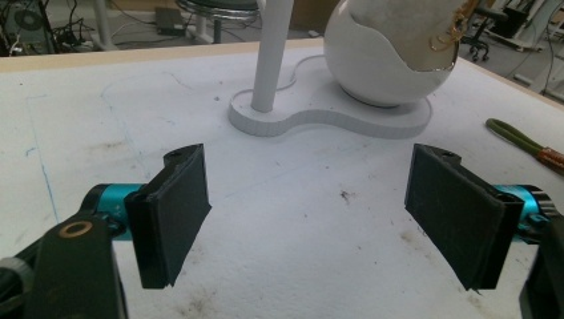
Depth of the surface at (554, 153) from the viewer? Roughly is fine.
approx. 32 centimeters
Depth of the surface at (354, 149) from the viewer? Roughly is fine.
approx. 27 centimeters
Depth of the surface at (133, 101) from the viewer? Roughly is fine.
approx. 26 centimeters
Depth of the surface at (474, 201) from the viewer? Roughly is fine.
approx. 7 centimeters
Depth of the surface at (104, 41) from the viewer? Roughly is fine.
approx. 154 centimeters
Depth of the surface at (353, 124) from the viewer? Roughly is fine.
approx. 29 centimeters
